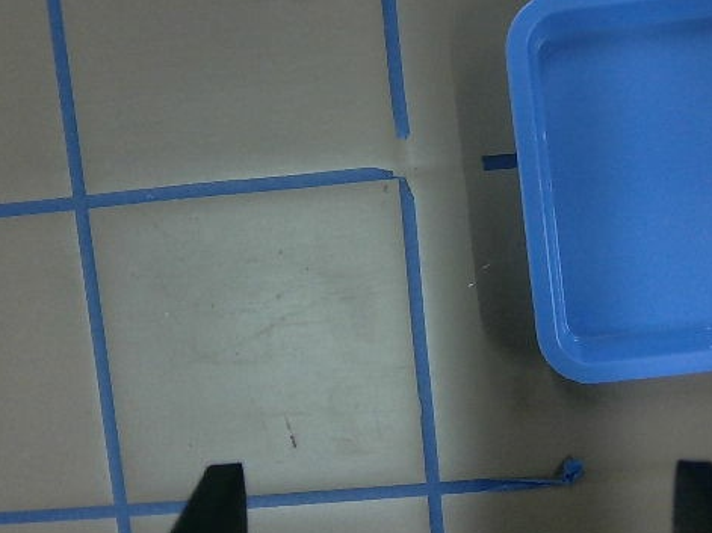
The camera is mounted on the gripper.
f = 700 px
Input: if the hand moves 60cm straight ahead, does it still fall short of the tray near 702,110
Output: No.
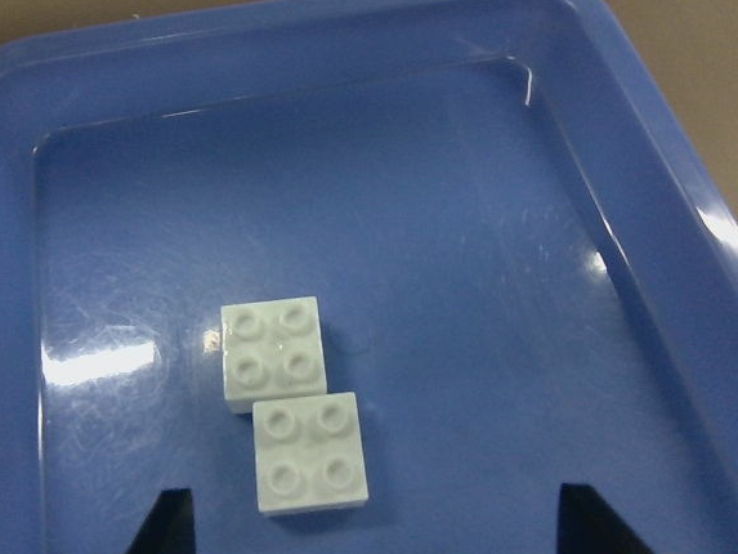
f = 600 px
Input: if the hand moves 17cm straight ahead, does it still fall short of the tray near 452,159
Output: No.
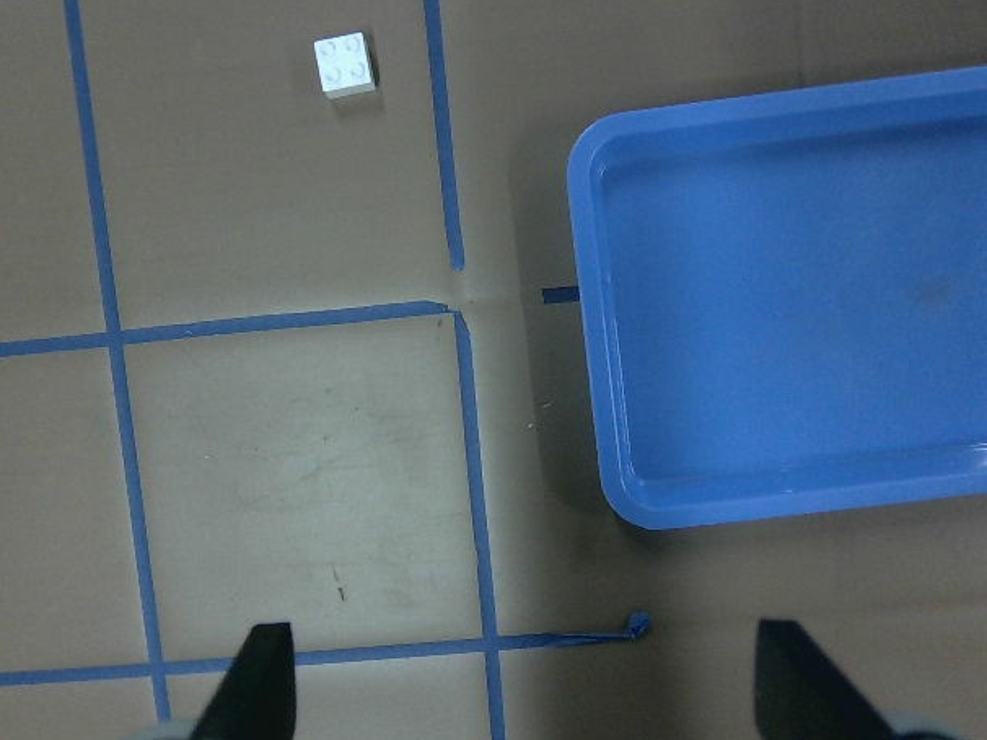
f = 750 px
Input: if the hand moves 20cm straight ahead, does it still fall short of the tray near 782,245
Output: Yes.
